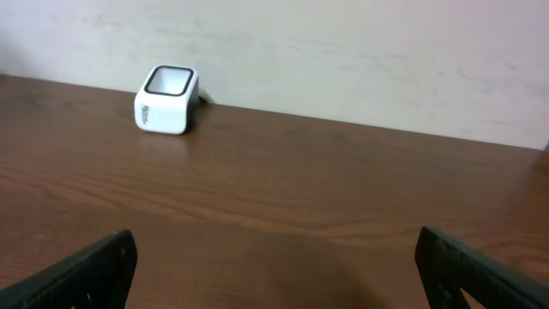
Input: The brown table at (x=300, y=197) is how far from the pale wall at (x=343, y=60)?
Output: 31.4 centimeters
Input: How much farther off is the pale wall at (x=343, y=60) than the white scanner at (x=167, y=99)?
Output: 9.1 centimeters
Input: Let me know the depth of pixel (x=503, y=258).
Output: 32.4 centimeters
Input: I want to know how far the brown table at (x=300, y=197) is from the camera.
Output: 37.8 centimeters
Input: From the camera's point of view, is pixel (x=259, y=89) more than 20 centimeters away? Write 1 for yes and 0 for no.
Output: 1
